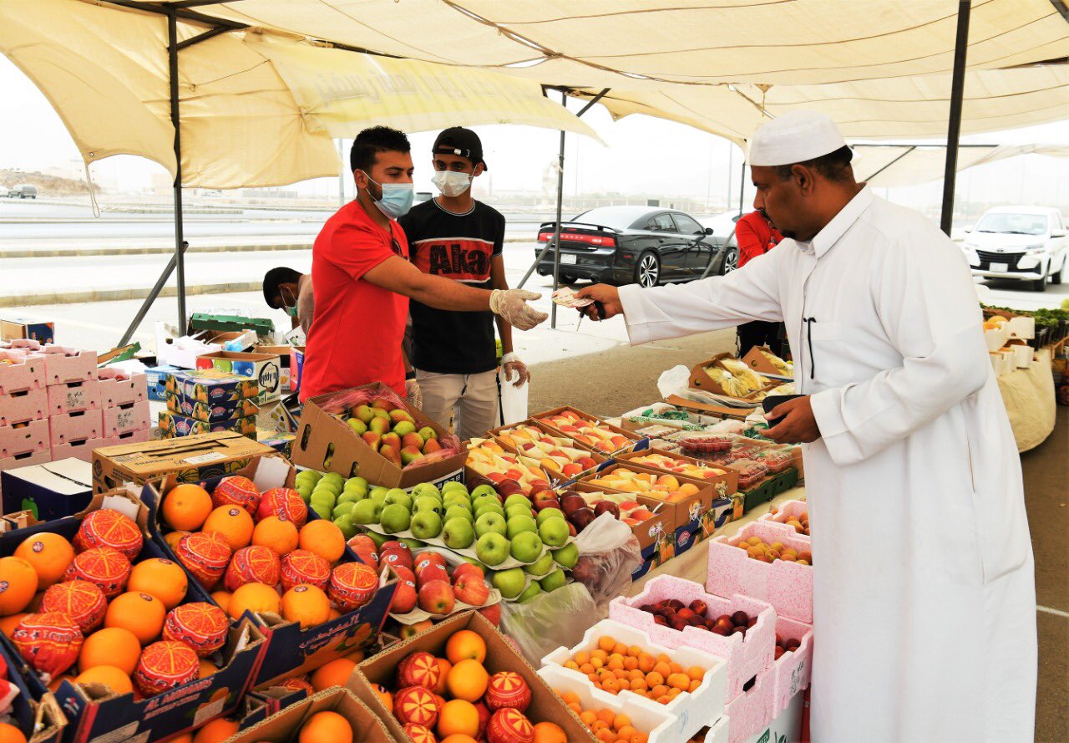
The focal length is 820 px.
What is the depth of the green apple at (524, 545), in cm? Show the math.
Endpoints: (510, 547), (543, 547)
Actual size ≈ 9.2 cm
Size in the image = 543 − 510 = 33 px
Depth = focal length × actual size / size in the image = 820 × 9.2 / 33 = 228.6 cm
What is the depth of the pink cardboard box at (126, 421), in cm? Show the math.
Endpoints: (102, 423), (149, 414)
Actual size ≈ 26.0 cm
Size in the image = √((149 − 102)² + (423 − 414)²) = 48 px
Depth = focal length × actual size / size in the image = 820 × 26.0 / 48 = 444.2 cm
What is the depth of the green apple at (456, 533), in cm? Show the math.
Endpoints: (458, 516), (458, 549)
Actual size ≈ 9.1 cm
Size in the image = 549 − 516 = 33 px
Depth = focal length × actual size / size in the image = 820 × 9.1 / 33 = 226.1 cm
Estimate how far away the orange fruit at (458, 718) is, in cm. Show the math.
Endpoints: (438, 719), (480, 719)
Actual size ≈ 8.2 cm
Size in the image = 480 − 438 = 42 px
Depth = focal length × actual size / size in the image = 820 × 8.2 / 42 = 160.1 cm
